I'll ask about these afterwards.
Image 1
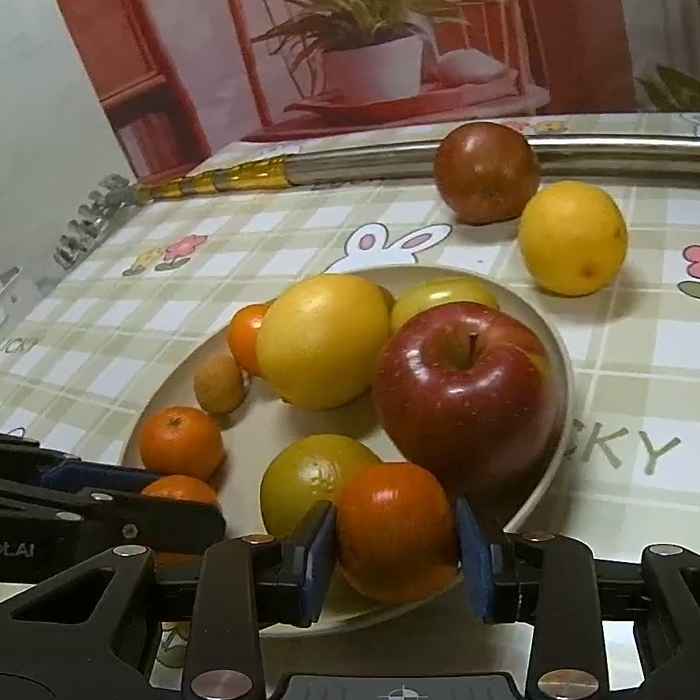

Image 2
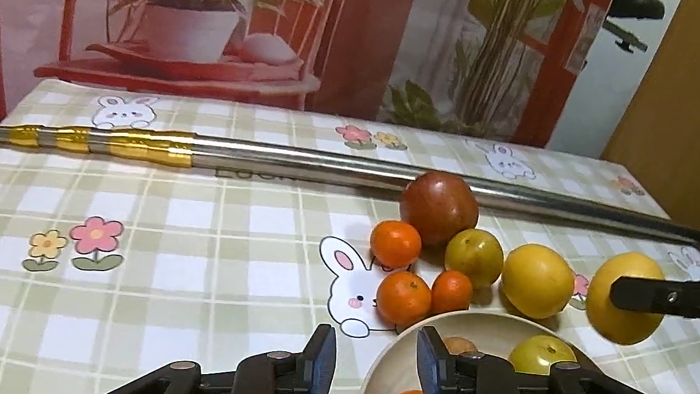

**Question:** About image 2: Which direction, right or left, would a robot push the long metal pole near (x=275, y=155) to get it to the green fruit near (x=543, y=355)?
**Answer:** right

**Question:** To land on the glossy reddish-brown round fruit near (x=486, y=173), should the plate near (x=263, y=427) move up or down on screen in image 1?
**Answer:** up

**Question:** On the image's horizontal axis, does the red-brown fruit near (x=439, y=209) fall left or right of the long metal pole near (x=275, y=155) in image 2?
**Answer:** right

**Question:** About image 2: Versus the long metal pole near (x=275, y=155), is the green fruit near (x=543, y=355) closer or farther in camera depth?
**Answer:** closer

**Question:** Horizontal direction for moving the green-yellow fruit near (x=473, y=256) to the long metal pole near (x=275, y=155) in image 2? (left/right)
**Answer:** left

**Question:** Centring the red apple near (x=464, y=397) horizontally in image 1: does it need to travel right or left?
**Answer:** left

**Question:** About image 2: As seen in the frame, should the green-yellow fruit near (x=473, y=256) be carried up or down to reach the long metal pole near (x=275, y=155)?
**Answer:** up

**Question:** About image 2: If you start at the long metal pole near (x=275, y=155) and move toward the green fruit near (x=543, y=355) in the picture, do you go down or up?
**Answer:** down

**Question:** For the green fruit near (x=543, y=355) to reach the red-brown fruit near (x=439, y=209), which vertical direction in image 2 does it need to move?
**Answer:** up

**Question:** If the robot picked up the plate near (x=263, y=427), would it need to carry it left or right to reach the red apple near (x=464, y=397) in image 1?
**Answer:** right

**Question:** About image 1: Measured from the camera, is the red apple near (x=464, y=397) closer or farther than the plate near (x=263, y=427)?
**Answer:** closer

